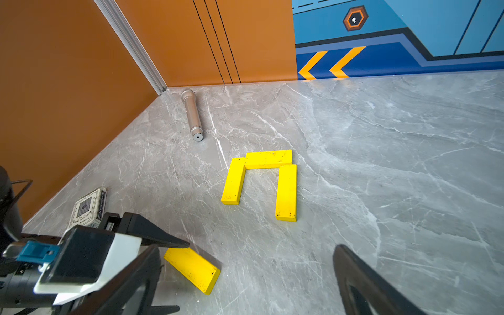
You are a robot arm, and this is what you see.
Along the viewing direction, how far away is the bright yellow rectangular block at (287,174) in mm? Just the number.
301

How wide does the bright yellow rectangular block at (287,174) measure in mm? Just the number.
30

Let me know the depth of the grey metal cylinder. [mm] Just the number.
556

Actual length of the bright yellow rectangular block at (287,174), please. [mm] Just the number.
90

